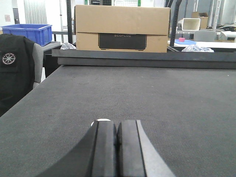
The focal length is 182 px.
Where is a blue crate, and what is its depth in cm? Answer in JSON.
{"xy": [27, 33], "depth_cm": 141.4}
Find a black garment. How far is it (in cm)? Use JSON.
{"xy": [13, 70], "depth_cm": 100.8}
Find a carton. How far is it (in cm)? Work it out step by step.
Pixel: (121, 27)
Edges: (75, 27), (168, 30)
Size in pixels = sqrt((168 - 75)**2 + (30 - 27)**2) = 93 px
Real size ~ 46.0 cm
Depth = focal length * real size / size in pixels = 182 * 46.0 / 93 = 90.0 cm
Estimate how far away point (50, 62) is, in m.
1.115
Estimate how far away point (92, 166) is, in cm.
7.0
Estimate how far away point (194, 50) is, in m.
1.569
